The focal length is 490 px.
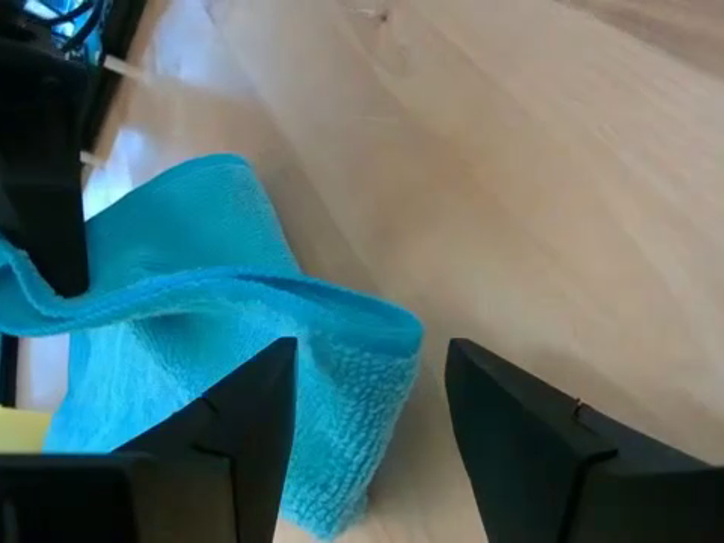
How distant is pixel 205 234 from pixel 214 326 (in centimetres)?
3.1

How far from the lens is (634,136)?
0.304 feet

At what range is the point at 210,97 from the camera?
23.0 cm

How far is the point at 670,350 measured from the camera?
0.276 feet

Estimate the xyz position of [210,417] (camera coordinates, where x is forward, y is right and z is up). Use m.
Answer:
(0.065, -0.021, -0.020)

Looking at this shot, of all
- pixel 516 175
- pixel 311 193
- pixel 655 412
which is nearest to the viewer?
pixel 655 412

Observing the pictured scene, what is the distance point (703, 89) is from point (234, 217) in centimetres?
12.8

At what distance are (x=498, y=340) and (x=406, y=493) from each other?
0.045 m

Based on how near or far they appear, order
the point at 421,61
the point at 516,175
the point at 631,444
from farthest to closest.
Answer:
the point at 421,61 > the point at 516,175 > the point at 631,444

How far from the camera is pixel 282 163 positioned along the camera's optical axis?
17.6 centimetres

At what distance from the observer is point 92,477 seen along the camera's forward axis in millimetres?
33

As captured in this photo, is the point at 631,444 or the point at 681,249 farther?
the point at 681,249

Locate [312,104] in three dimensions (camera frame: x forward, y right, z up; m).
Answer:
(0.167, -0.017, 0.057)

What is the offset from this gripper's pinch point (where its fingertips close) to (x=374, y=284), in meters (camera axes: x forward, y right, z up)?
(0.026, 0.000, 0.017)

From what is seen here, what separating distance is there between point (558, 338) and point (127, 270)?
12.5 cm

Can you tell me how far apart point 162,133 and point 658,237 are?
0.842 ft

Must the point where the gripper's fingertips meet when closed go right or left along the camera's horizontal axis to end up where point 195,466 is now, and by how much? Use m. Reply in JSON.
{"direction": "left", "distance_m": 0.019}

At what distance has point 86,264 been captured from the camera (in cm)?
14.5

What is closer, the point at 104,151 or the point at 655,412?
the point at 655,412

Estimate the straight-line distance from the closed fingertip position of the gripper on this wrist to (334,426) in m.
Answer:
0.021

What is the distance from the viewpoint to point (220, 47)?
228 millimetres

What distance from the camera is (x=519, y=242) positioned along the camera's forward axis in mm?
106

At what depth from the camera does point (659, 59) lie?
9.1 cm

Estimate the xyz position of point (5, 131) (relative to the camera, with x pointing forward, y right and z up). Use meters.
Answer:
(0.137, -0.105, 0.041)

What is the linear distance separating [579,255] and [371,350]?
0.154ft

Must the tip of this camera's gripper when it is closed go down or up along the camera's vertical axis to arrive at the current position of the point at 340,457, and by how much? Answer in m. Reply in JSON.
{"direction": "down", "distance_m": 0.025}

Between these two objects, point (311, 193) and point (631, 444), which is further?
point (311, 193)
